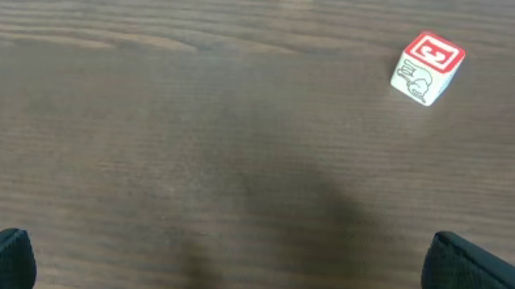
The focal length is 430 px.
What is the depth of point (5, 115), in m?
0.276
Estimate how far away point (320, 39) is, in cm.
32.1
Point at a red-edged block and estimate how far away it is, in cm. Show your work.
Location: (429, 49)
Edge pixels: (415, 39), (457, 65)
Span in the image = √((457 - 415)² + (65 - 39)²) = 49 px
Physical span ≈ 3.0 cm
Distance from the camera = focal length · physical span / span in the image = 430 · 3.0 / 49 = 26.3 cm
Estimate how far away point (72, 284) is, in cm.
20.7
